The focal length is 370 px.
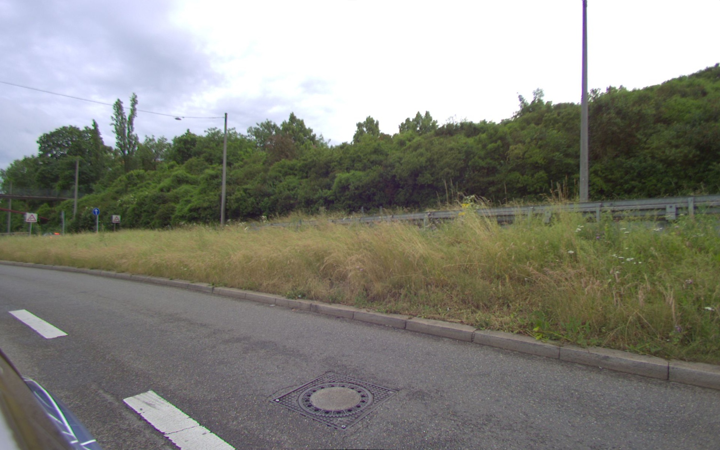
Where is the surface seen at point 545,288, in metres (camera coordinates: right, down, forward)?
(2.73, 0.90, 5.35)

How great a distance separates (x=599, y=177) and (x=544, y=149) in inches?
132

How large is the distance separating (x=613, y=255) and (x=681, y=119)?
19867 millimetres

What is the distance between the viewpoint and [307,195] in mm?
31887

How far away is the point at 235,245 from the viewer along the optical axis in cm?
1120

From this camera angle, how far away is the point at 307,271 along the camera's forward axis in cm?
841

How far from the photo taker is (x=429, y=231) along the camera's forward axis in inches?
340

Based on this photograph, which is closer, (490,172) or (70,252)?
(70,252)

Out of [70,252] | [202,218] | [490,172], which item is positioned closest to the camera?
[70,252]

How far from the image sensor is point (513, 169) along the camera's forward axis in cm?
2268

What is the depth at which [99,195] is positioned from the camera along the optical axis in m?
62.8

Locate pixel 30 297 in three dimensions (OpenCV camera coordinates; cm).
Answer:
(-757, 168, 874)

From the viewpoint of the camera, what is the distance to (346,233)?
376 inches

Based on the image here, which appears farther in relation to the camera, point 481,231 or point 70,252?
point 70,252

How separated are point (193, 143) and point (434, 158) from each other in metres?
61.4

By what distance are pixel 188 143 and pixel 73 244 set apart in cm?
5726

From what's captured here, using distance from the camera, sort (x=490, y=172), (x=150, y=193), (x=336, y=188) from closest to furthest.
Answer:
(x=490, y=172) → (x=336, y=188) → (x=150, y=193)

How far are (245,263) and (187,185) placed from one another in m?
44.2

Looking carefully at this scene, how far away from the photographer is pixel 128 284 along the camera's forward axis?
1088 centimetres

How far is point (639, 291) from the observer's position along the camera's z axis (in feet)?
15.2

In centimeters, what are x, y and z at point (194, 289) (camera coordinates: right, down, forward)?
(-392, 158, 920)

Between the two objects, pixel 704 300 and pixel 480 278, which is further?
pixel 480 278

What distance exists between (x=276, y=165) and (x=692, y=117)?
3072 centimetres
